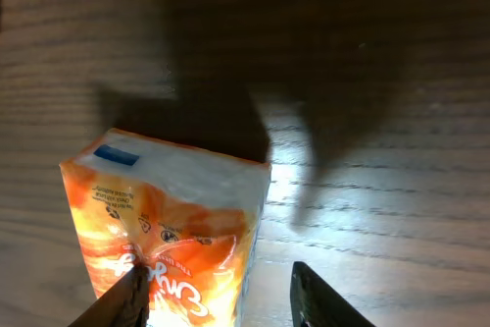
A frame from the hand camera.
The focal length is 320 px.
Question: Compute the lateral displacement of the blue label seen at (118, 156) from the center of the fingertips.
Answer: left 26 mm

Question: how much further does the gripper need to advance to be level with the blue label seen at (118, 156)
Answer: around 8 mm

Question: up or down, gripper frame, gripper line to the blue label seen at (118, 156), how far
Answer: up 40 mm

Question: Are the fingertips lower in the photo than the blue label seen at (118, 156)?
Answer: yes

